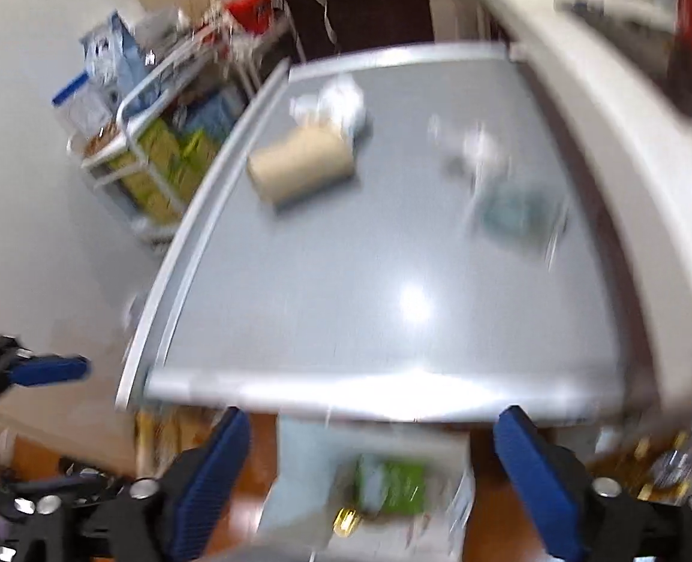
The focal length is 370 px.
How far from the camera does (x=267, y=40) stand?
1.005m

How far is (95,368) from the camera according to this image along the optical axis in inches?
26.79

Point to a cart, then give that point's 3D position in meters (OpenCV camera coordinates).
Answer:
(153, 155), at (-0.382, -0.255, 0.632)

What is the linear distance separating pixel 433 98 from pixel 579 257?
282 millimetres

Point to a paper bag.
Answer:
(302, 163)

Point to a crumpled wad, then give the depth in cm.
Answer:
(336,98), 38.4 cm

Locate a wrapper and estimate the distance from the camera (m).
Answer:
(516,210), 0.252 m

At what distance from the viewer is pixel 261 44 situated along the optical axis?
0.967 meters

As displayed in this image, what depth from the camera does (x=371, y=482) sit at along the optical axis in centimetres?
54.3

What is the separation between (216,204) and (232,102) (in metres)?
0.739

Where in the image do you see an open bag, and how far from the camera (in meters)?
[387,508], 0.514 meters

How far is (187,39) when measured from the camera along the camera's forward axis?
75.6 centimetres

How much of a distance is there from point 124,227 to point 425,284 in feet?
2.603

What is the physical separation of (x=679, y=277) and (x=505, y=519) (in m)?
0.839

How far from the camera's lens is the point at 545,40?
0.234 metres

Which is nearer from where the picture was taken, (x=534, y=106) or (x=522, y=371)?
(x=522, y=371)

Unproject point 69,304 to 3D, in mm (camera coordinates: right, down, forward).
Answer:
(-588, 30, 623)

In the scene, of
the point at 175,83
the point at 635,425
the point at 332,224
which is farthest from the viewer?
the point at 175,83

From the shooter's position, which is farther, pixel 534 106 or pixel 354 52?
pixel 354 52

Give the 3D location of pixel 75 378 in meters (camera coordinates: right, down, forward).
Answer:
(-0.177, 0.056, 0.186)

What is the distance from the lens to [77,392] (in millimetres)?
622

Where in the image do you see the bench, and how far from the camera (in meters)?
[382,275], 0.276 meters

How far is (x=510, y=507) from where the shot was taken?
0.690m
